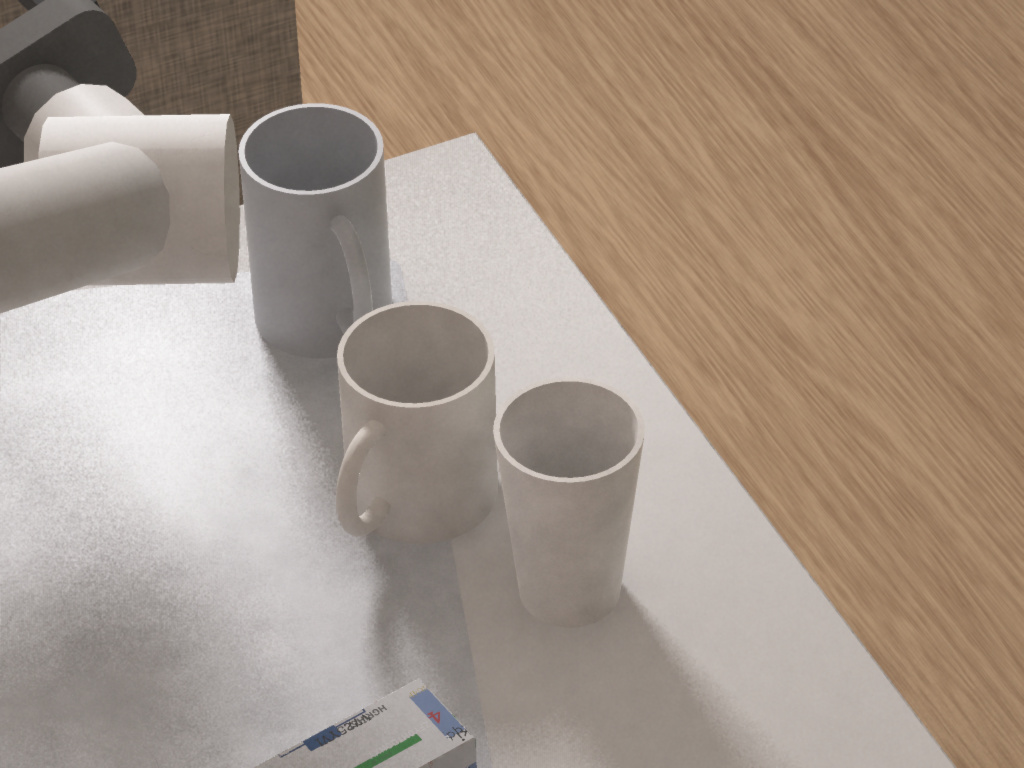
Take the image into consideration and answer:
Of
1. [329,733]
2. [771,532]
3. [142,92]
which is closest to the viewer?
[329,733]

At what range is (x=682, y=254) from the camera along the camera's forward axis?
2681 millimetres

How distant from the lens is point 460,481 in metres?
1.578

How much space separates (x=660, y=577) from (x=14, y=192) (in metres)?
0.414

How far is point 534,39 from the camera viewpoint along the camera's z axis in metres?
2.904

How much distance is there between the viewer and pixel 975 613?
2377 millimetres

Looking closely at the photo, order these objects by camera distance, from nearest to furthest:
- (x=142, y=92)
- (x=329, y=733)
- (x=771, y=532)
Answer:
(x=329, y=733) → (x=771, y=532) → (x=142, y=92)

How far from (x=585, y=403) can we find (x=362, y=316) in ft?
0.426

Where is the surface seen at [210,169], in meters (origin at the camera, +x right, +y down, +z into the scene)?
(-0.138, -0.098, 1.453)

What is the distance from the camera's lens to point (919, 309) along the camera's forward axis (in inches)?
103.39

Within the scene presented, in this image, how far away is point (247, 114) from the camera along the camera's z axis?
2180mm

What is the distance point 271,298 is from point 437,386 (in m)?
0.116

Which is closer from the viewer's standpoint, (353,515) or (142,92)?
(353,515)

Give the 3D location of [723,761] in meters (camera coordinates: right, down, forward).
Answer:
(0.100, 0.178, 1.493)

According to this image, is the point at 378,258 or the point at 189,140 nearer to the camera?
the point at 189,140

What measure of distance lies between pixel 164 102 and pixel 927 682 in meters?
0.703

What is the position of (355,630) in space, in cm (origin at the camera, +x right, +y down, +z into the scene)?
(-7.7, 12.1, 155.7)

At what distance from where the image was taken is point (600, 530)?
1505 mm

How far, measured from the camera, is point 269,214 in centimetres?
164.1

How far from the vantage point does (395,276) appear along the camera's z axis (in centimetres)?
174.9

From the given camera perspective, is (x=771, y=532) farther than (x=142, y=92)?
No

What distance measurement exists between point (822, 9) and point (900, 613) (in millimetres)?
758

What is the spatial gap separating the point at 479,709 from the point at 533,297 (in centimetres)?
29.9
